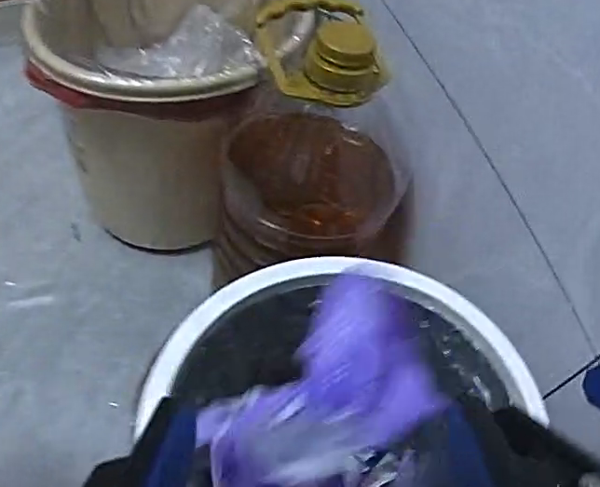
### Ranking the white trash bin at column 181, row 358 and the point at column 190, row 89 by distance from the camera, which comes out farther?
point at column 190, row 89

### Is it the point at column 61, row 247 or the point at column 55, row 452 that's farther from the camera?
point at column 61, row 247

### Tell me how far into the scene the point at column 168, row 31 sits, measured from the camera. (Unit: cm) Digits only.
57.4

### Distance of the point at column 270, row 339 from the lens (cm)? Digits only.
38.0

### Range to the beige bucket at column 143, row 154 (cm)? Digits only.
48.9

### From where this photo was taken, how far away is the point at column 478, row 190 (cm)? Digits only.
41.3

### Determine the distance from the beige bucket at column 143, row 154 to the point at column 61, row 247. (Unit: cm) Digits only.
22.2

